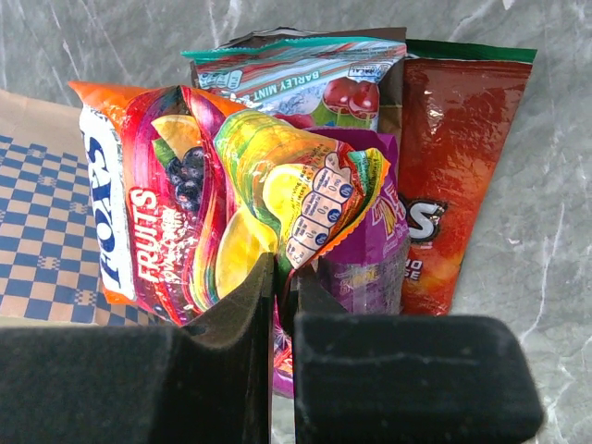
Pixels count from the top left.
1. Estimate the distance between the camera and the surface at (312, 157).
4.6 in
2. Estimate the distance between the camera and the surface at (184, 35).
13.1 in
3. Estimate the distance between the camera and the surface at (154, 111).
5.3 in
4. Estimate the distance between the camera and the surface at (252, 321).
3.1 in
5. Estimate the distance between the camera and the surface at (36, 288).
8.5 in
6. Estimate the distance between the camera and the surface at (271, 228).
5.0 in
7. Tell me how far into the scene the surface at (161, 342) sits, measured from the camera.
1.3 in
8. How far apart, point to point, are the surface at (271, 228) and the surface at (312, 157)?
1.1 in
